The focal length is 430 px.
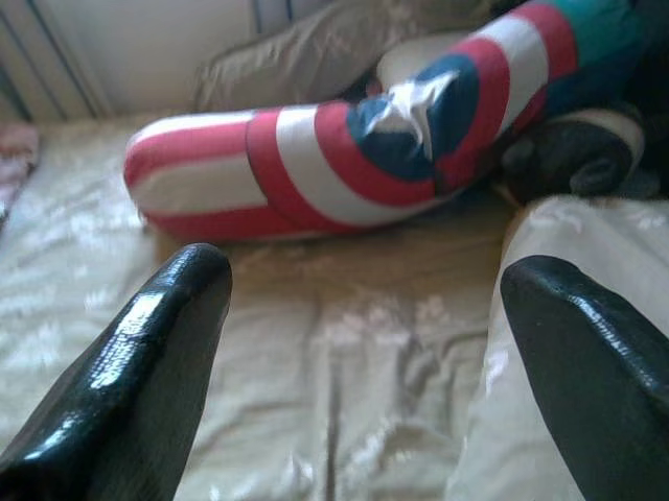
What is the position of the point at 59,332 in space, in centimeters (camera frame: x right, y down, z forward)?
(-40.1, 11.8, 60.6)

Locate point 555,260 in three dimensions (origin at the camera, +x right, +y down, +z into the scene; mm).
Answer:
(47, 2, 92)

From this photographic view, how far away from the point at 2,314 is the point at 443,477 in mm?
665

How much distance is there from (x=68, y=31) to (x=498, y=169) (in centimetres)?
122.0

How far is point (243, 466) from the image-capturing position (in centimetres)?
43.2

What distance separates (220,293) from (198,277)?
1.1 cm

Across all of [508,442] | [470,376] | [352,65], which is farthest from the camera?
[352,65]

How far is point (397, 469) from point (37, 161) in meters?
1.136

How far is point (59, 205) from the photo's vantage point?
89.6 centimetres

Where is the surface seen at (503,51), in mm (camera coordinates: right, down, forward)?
(244, -296, 631)

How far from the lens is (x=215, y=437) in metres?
0.461

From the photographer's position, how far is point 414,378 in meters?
0.502

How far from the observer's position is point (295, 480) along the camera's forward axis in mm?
416

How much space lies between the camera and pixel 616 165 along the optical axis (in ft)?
1.920

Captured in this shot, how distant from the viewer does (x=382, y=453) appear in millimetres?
431

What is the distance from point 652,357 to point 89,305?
730 millimetres

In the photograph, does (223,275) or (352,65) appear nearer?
(223,275)

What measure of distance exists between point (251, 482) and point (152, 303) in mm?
415

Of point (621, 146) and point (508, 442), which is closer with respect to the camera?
point (508, 442)

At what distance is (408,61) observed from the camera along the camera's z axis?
3.229 feet

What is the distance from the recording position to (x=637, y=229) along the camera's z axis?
50.4cm

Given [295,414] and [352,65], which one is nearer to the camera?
[295,414]

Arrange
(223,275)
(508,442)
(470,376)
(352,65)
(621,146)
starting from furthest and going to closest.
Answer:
(352,65)
(621,146)
(470,376)
(508,442)
(223,275)
